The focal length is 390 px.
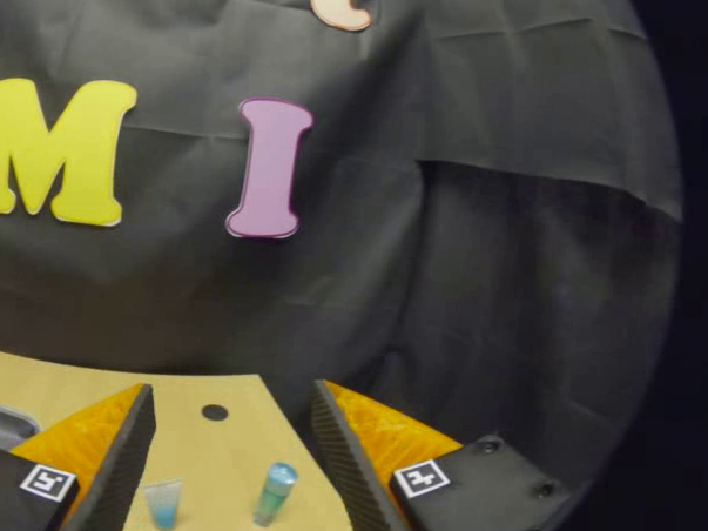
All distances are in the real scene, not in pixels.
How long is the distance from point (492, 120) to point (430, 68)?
272 mm

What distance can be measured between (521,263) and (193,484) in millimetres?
869

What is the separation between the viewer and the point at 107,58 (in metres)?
0.563

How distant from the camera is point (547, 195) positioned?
84.3 centimetres

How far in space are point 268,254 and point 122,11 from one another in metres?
0.722

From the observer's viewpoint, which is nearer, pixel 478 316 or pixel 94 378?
pixel 94 378

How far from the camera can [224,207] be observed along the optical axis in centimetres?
76.7

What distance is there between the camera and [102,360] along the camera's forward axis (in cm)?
71.2

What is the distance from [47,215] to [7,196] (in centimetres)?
10.2

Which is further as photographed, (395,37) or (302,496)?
(395,37)

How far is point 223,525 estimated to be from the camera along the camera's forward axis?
0.417 m

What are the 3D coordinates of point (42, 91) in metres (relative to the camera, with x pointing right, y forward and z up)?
(-0.587, 0.506, 0.409)

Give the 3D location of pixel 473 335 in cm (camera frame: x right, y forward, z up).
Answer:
(33.0, 98.7, -20.5)

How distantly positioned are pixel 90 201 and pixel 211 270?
12.27 inches

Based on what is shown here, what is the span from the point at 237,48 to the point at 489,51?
65.4 centimetres

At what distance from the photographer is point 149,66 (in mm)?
616

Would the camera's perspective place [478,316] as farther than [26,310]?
Yes

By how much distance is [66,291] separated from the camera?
2.078ft

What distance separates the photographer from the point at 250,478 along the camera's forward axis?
547 mm

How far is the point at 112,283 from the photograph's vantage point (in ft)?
2.239

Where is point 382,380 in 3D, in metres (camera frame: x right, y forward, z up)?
(0.107, 1.170, -0.399)
